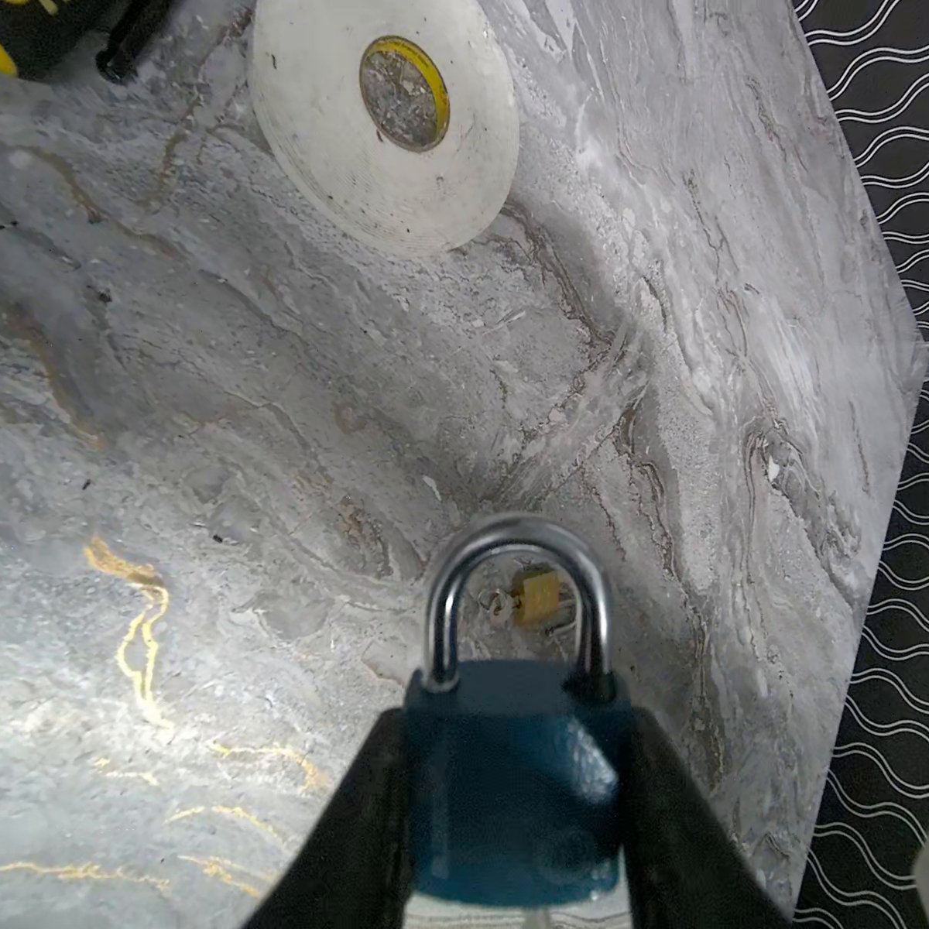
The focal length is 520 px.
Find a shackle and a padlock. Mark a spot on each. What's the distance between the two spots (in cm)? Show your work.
Shackle: at (513, 530), depth ≈ 8.2 cm
Padlock: at (519, 730), depth ≈ 7.9 cm
Offset in the image plane ≈ 2.8 cm
Depth offset = 8.2 − 7.9 = 0.3 cm
Distance = √(offset in the image plane² + depth offset²) = √(2.8² + 0.3²) = 2.8 cm
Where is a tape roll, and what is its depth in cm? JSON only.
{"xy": [385, 98], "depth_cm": 22.2}
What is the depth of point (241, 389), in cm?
19.6
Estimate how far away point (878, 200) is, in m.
0.581
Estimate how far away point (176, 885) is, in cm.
19.4
